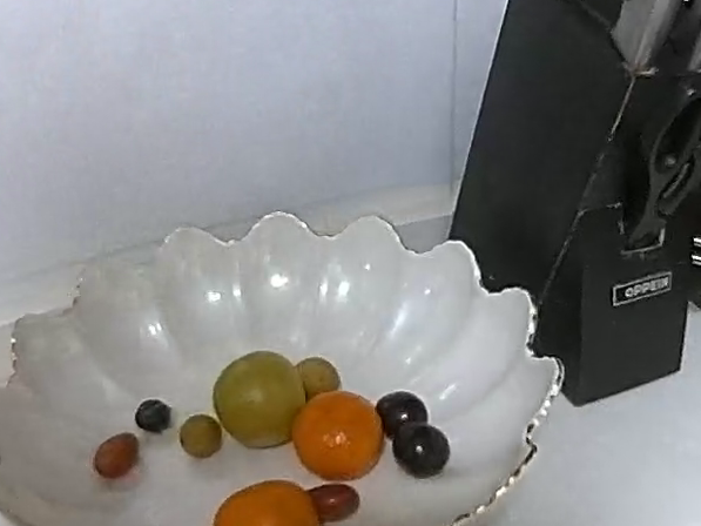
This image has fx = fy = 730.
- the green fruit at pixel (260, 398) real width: 4.3 cm
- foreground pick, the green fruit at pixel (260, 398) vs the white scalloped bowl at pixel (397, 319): the green fruit
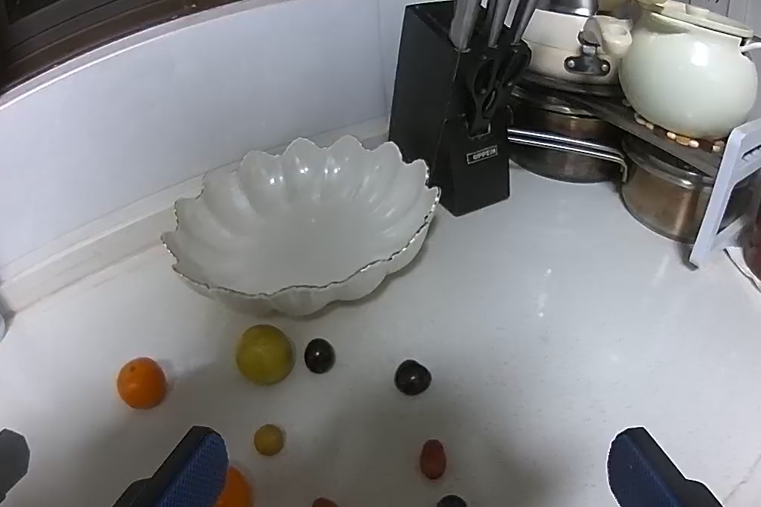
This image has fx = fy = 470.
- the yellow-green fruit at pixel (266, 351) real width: 4.9 cm
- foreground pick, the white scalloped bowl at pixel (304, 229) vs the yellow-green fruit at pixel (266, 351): the yellow-green fruit
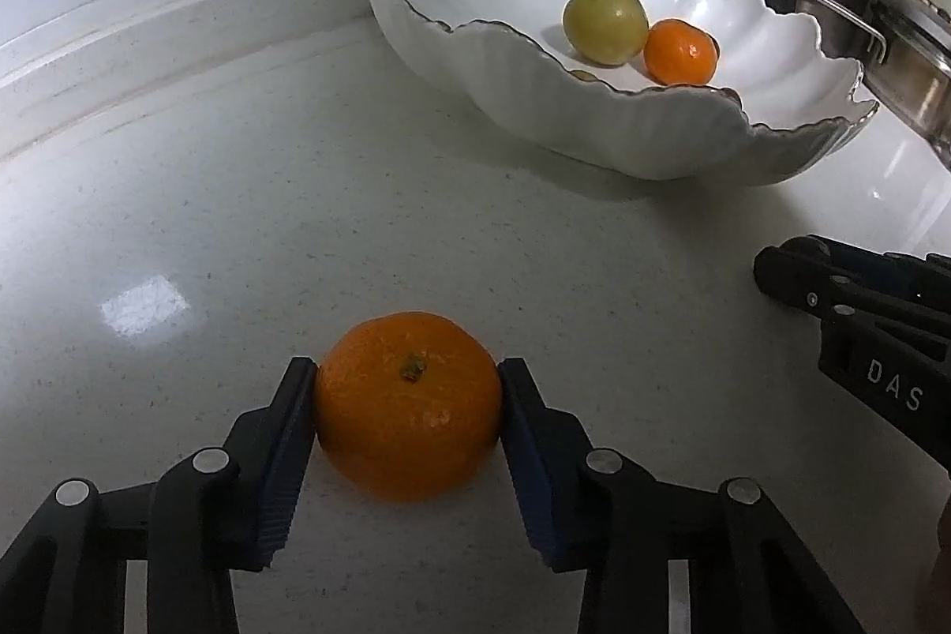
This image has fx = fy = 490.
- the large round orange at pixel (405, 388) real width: 4.0 cm
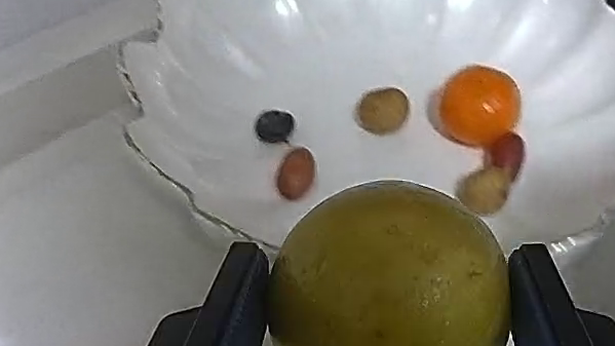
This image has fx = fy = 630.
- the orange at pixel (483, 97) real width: 4.3 cm
